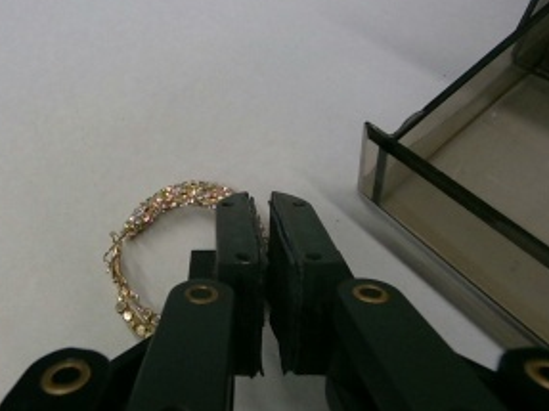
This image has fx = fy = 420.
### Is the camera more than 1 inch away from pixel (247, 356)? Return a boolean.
true

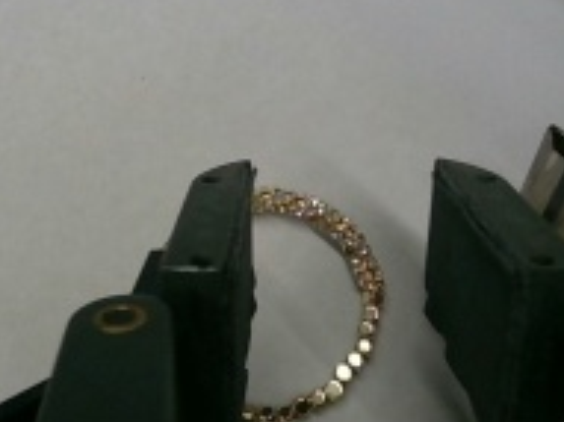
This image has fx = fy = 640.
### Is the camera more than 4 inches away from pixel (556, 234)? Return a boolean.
false

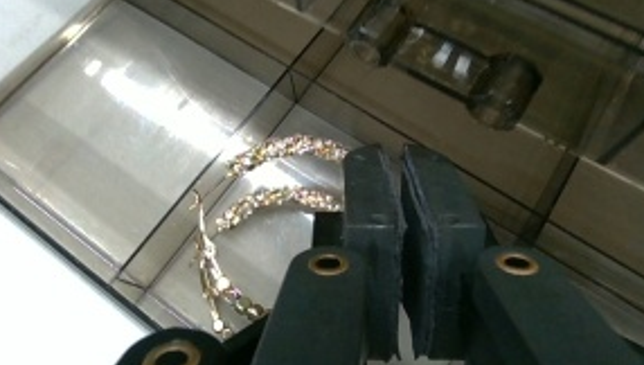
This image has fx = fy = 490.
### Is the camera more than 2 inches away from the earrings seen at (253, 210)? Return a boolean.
true

